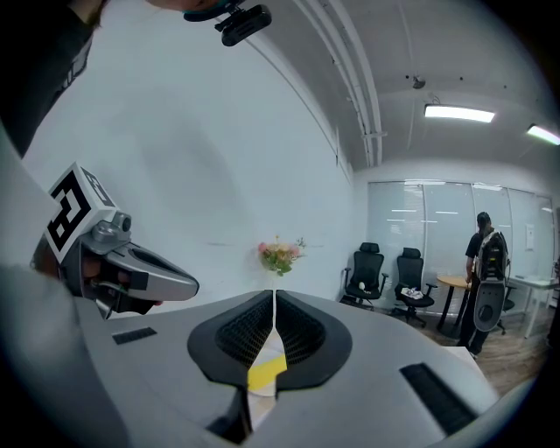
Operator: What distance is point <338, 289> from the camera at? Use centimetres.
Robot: ~181.0 centimetres
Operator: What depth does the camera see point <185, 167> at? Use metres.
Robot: ~0.315 metres
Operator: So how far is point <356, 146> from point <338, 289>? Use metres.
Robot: ~2.827 metres
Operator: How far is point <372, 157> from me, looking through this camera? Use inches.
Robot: ~79.9 inches
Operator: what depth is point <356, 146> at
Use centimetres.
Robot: ~238.1 centimetres
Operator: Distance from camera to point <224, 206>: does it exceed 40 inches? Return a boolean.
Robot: false
